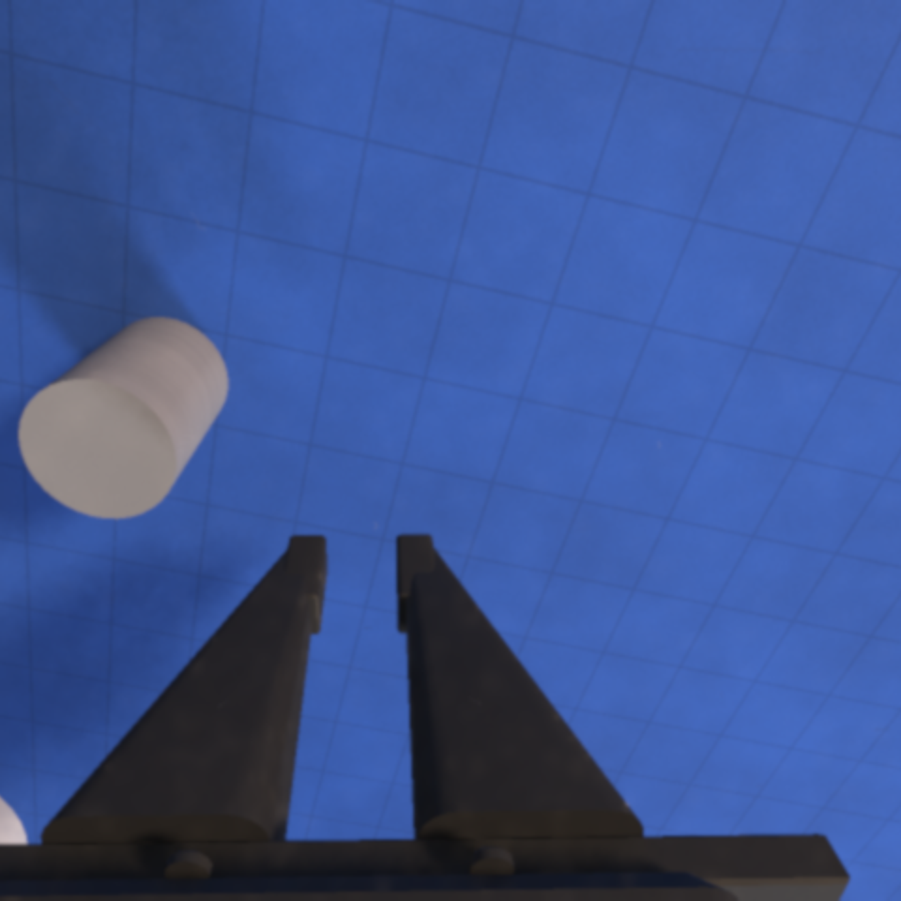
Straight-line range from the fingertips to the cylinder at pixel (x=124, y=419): 5.6 centimeters.
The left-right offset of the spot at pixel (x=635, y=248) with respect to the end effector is 6.5 centimeters right.
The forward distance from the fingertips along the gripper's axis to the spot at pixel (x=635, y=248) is 4.7 centimeters.
